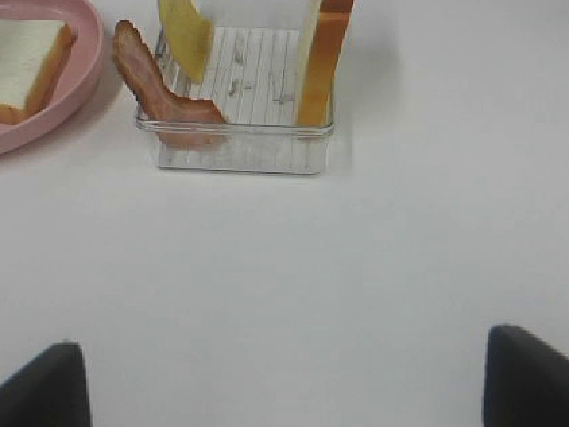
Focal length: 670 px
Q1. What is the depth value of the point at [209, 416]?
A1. around 362 millimetres

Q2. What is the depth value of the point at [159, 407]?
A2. around 365 millimetres

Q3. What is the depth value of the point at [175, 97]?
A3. around 478 millimetres

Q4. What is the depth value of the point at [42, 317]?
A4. around 400 millimetres

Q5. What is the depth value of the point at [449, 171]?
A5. around 477 millimetres

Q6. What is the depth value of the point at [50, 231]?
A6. around 442 millimetres

